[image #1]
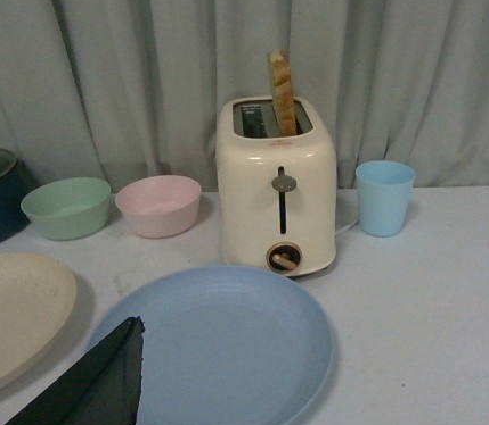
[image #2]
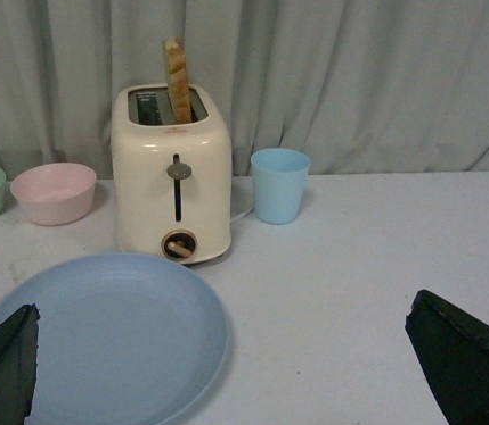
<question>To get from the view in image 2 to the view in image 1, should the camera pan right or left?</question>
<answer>Left</answer>
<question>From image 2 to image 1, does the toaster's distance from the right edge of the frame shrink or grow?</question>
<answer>Shrink</answer>
